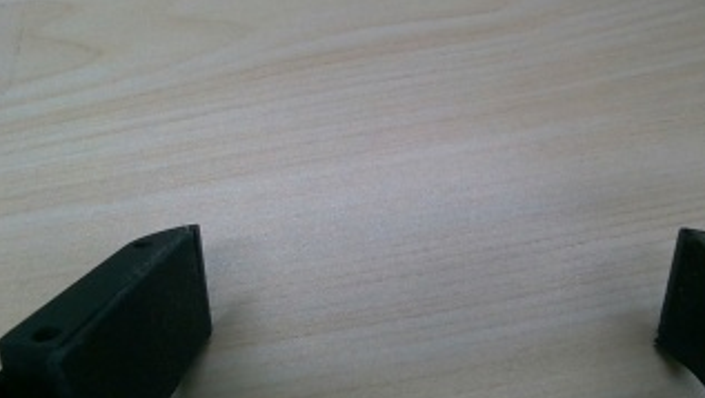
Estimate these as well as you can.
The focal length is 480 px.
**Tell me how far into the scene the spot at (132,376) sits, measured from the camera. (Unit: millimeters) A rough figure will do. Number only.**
68

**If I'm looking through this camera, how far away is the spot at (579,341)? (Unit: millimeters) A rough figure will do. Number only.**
94

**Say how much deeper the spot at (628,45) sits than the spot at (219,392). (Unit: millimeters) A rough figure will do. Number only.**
35

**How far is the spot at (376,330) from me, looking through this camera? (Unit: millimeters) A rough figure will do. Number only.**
99

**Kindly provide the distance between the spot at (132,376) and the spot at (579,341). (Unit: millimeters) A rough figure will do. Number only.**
81

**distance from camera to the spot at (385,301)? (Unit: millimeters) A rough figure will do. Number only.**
102

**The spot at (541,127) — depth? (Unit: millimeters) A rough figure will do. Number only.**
120

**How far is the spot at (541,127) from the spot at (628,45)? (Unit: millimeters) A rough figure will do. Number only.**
40

